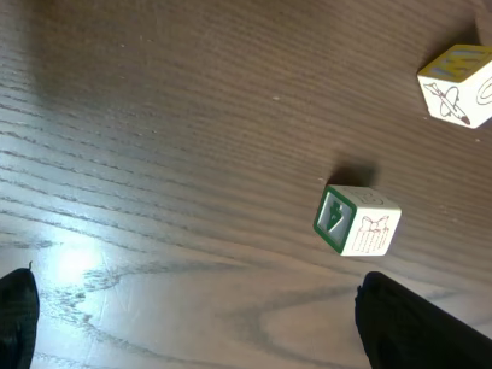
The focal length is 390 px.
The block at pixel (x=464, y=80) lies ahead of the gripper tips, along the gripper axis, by 12 cm.
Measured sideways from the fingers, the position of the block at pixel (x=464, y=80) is 13 cm to the right.
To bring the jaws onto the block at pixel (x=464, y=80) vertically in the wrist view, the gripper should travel 2 cm up.
